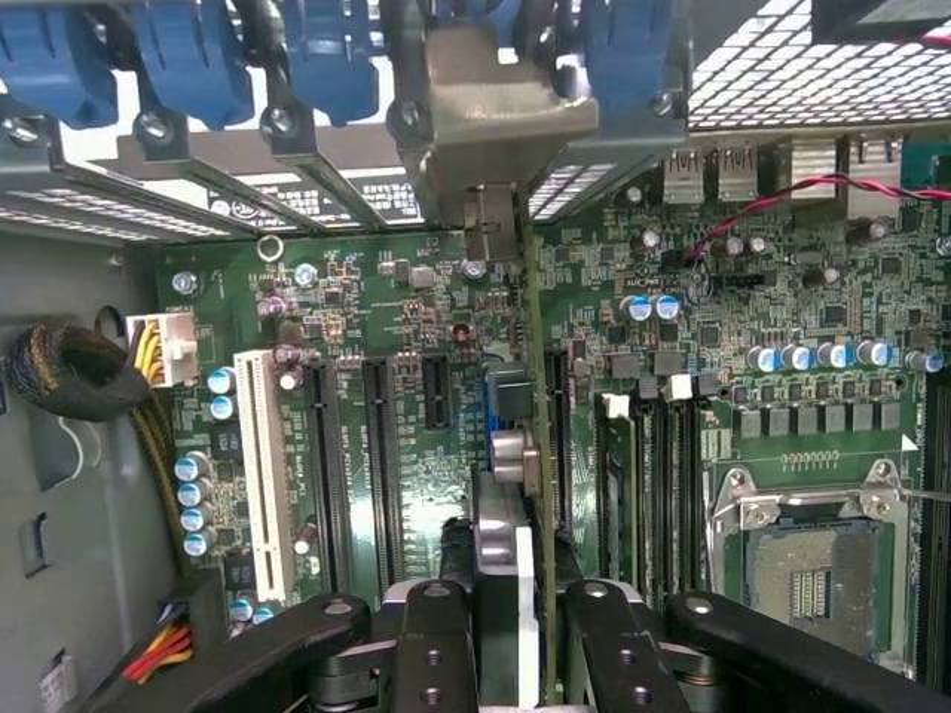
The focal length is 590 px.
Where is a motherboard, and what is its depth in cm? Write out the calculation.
Location: (734, 392)
Edges: (201, 370), (923, 440)
Apparent size = √((923 − 201)² + (440 − 370)²) = 725 px
True size ≈ 26.5 cm
Distance = focal length × true size / apparent size = 590 × 26.5 / 725 = 21.6 cm
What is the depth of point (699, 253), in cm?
18.7
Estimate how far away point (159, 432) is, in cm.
20.1
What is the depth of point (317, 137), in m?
0.096
